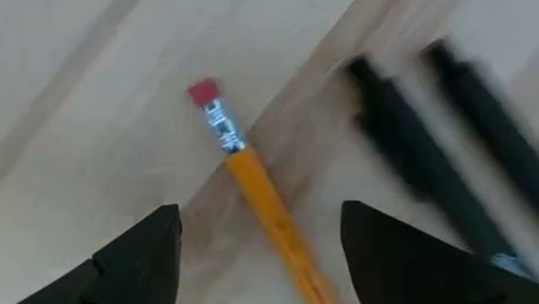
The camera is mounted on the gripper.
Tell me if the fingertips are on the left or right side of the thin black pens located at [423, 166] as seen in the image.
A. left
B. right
A. left
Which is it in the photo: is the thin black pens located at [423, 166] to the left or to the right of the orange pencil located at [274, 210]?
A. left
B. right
B. right
